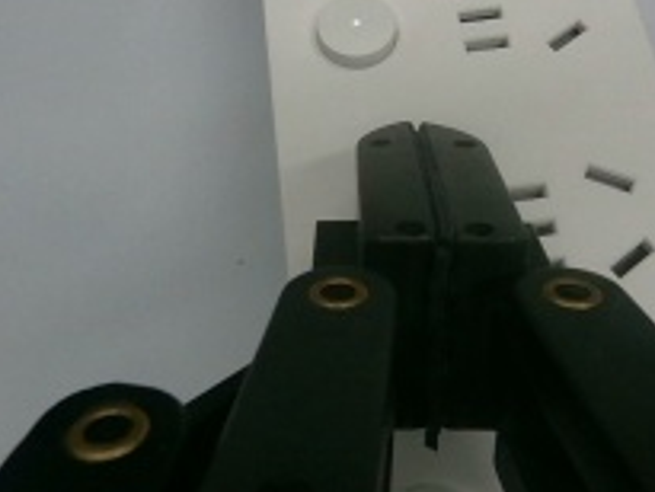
Is it pixel 321,84 or pixel 55,247 that's closer to the camera? Reply in plain English. Should be pixel 321,84.
Distance of the power strip at 442,78 from the lens (m)? Reply in plain English. 0.121 m or so.
Depth check: which is nearer the camera, pixel 103,359 or pixel 276,407? Reply in plain English. Pixel 276,407, by the look of it.
What's the distance from my viewpoint to pixel 650,59 (m)? Reply in plain English. It's 0.117 m away.
I'm trying to figure out if pixel 611,330 or pixel 33,27 is closer to the camera. Which? Reply in plain English. Going with pixel 611,330.
